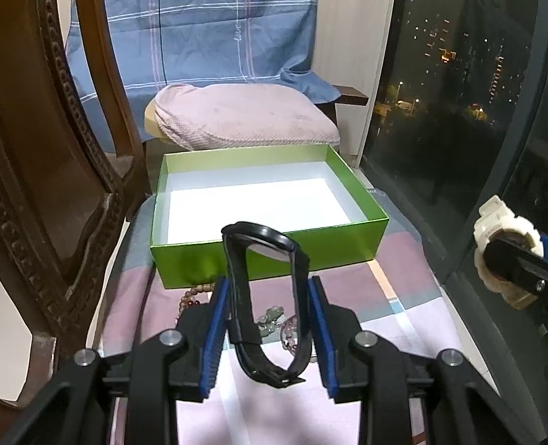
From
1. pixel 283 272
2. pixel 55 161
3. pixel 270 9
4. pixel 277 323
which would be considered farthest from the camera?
pixel 270 9

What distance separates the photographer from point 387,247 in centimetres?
39.7

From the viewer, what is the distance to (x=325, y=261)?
0.354 metres

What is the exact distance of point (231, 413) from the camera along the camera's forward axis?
8.70 inches

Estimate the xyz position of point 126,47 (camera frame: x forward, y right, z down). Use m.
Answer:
(0.797, -0.522, -0.617)

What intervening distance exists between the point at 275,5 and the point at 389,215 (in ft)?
3.000

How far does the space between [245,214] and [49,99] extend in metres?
0.313

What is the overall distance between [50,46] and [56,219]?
0.157 m

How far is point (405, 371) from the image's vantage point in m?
0.060

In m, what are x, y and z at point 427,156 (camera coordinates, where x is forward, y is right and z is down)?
(0.998, 0.596, -0.249)

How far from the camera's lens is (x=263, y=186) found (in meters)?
0.491

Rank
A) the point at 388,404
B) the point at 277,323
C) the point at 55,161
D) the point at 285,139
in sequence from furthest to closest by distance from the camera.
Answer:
the point at 285,139, the point at 277,323, the point at 55,161, the point at 388,404

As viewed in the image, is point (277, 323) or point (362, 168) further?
point (362, 168)

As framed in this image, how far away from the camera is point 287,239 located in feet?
0.403

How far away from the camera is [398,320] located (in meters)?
0.308

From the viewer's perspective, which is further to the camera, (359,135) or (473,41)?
(359,135)

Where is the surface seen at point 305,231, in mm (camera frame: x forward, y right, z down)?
(311, 34, 10)

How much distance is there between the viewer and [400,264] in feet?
1.223

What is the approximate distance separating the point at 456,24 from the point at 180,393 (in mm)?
1164

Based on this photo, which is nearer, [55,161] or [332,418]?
[55,161]

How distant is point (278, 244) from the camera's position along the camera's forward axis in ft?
0.399

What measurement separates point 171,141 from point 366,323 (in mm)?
458

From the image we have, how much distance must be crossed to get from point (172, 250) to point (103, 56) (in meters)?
0.257
